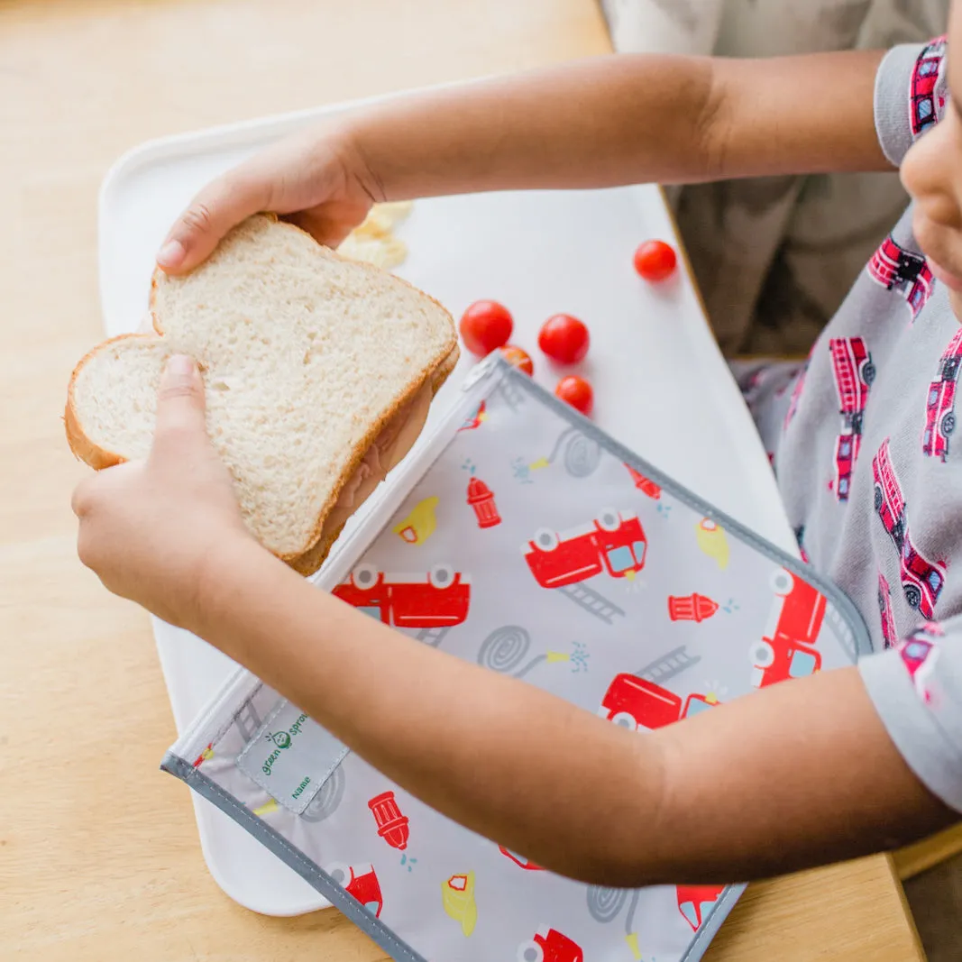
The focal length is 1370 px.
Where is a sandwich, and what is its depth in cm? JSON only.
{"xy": [278, 379], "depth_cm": 44.8}
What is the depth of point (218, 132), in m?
0.519
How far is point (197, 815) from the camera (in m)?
0.437
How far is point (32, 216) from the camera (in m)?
0.515
